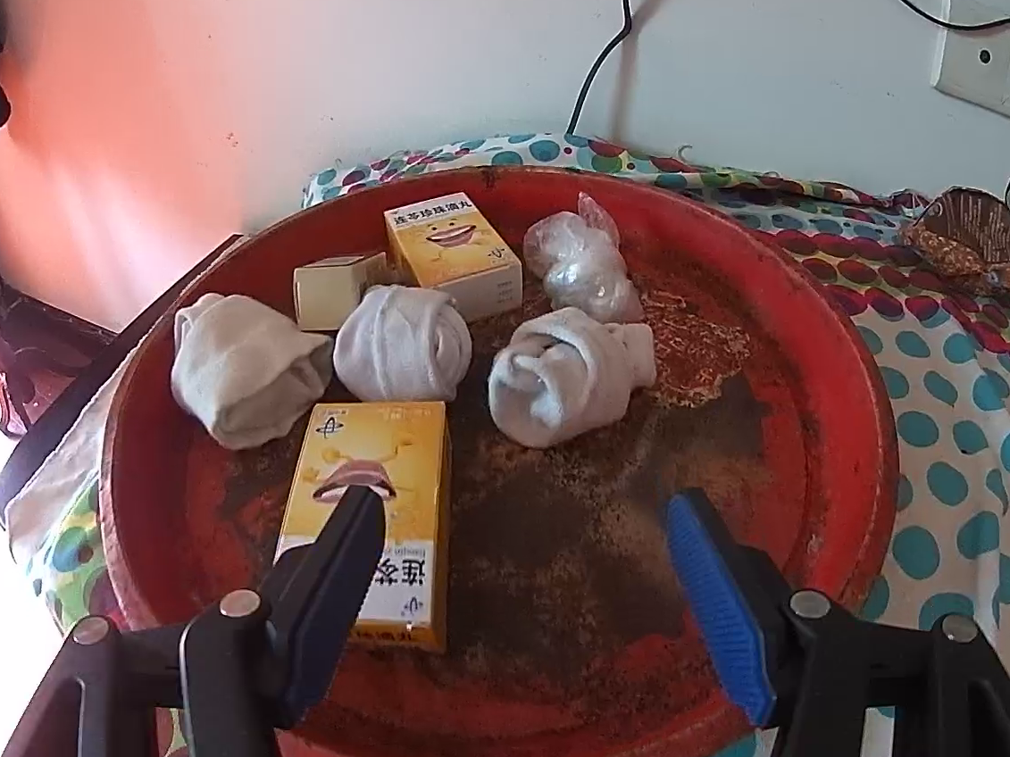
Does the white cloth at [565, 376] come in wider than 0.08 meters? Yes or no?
No
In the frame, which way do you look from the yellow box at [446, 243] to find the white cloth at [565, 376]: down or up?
down
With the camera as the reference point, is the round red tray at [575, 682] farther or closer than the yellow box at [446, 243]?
closer
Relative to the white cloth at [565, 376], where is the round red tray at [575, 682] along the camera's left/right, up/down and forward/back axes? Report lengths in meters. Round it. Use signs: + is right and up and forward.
0.00, -0.09, -0.06
